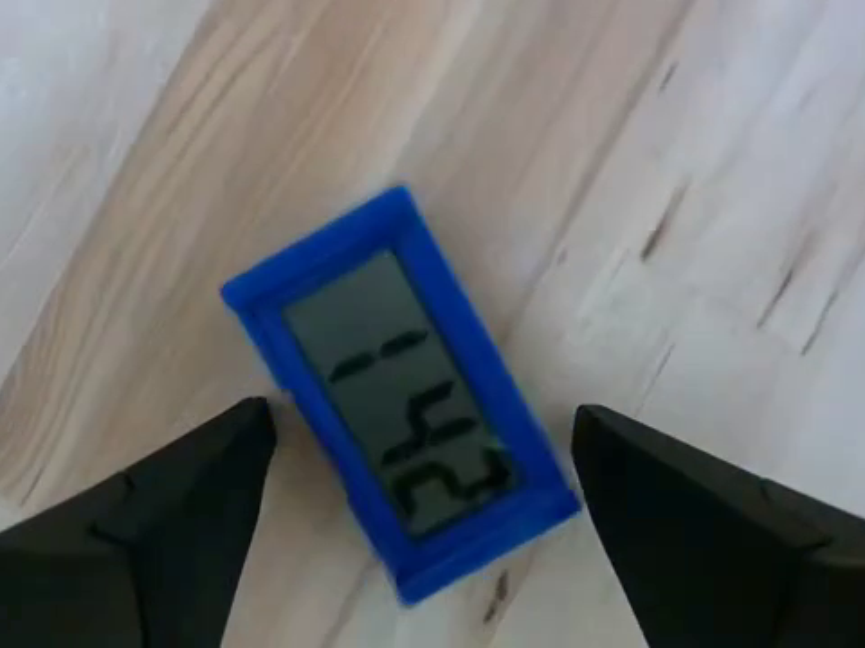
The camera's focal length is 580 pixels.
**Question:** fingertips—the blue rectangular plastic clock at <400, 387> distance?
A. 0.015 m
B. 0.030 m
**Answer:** A.

